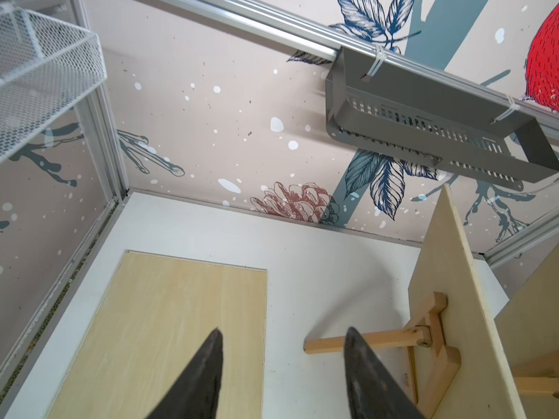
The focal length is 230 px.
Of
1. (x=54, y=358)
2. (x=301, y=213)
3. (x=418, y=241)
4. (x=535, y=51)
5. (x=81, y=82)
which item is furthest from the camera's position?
(x=418, y=241)

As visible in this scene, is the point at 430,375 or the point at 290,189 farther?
the point at 290,189

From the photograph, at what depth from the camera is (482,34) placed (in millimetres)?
392

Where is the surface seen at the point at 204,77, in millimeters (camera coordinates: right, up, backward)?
(-139, 229, -434)

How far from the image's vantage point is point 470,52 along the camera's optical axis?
1.346 ft

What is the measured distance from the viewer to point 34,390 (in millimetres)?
341

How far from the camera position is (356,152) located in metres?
0.56

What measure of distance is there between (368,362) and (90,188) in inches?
24.99

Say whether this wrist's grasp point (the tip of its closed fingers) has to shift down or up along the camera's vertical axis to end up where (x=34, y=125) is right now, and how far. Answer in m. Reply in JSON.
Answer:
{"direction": "up", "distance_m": 0.125}

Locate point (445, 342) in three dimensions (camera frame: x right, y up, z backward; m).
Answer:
(0.222, -0.165, -0.314)

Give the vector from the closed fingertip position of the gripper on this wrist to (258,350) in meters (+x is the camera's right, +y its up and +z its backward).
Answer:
(-0.041, -0.196, -0.346)

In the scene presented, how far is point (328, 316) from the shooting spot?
1.718 feet

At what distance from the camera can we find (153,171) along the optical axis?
1.916ft

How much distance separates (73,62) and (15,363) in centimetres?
44.6

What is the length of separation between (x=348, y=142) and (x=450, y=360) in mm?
284

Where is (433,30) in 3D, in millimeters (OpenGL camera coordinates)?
(260, 283, -388)

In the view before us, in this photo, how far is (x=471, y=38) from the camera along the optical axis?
396mm

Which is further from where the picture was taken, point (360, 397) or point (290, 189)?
point (290, 189)

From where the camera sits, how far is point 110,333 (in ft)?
1.31

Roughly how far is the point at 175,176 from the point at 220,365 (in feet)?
1.89

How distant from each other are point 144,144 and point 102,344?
0.37 m

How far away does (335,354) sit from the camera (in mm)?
479

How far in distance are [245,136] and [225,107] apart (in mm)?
71

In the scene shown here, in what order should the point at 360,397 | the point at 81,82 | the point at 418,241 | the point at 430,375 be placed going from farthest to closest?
1. the point at 418,241
2. the point at 430,375
3. the point at 81,82
4. the point at 360,397

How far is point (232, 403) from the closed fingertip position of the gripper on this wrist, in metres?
0.39

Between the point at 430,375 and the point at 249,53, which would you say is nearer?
the point at 430,375

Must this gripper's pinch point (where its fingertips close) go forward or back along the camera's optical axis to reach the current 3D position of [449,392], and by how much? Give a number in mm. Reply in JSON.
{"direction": "forward", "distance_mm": 198}
